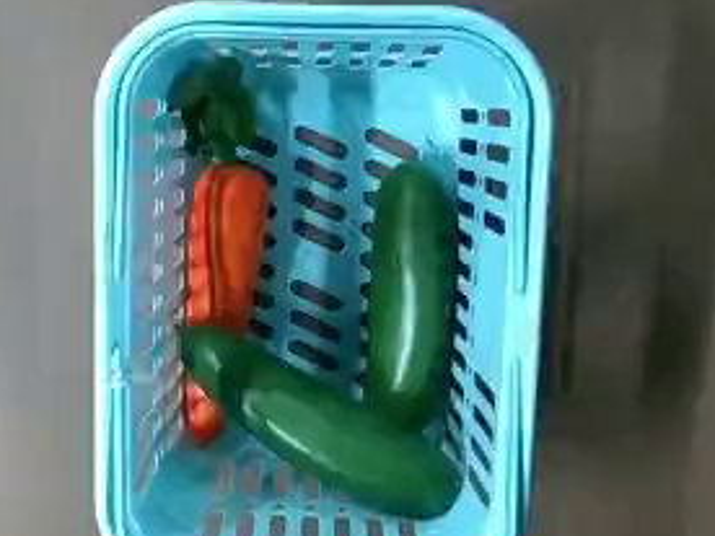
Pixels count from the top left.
Question: How far off is the vegetables at 408,296 from whoever took this picture (centimeters)?
Answer: 55.7

Question: Distance of the spot at pixel 348,327 relative to the vegetables at 408,296 (centimeters)?
Answer: 5.8

Question: i need the depth for the spot at pixel 446,312
Report lengths in centimeters.
Answer: 56.2

Question: Is the gap between the camera and the spot at pixel 177,211 smaller than 28 centimetres? Write 1 for yes and 0 for no.
Answer: 0

Question: depth from camera for the spot at pixel 348,327
Report lengths in centimeters.
Answer: 60.0

Question: At what distance from the camera does the spot at pixel 283,273 appear (centimeters)?
Answer: 59.5

Question: Let me know the depth of the spot at pixel 327,97. Report lengths in centimeters.
Answer: 57.8

